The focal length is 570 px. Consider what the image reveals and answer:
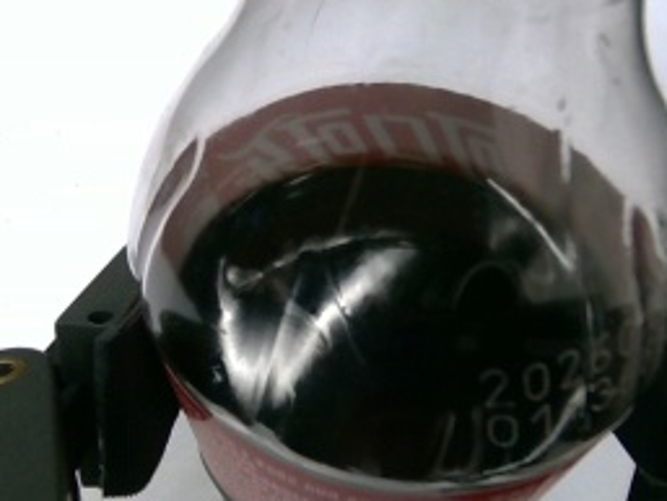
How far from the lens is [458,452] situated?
0.205 ft

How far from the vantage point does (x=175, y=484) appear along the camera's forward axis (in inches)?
6.73

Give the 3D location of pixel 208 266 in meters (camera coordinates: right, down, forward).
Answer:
(-0.015, 0.002, 0.070)

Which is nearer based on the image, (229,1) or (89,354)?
(89,354)

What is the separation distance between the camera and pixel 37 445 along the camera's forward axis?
0.060 metres

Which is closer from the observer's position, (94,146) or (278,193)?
(278,193)

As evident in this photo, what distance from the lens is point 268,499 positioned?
7.5cm

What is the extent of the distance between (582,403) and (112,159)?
23.9 centimetres

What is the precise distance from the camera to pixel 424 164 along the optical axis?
2.73 inches

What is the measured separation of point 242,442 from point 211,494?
11.7 centimetres

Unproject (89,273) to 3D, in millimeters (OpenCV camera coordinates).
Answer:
(-95, 9, 218)

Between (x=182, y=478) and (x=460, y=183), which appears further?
(x=182, y=478)

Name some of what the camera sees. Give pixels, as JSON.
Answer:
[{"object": "clear cola bottle", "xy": [395, 333]}]

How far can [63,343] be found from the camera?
3.01 inches

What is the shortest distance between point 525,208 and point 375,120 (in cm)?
2.2

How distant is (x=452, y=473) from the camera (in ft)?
0.205

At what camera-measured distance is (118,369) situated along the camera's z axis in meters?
0.076

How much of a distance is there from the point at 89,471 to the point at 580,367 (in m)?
0.068
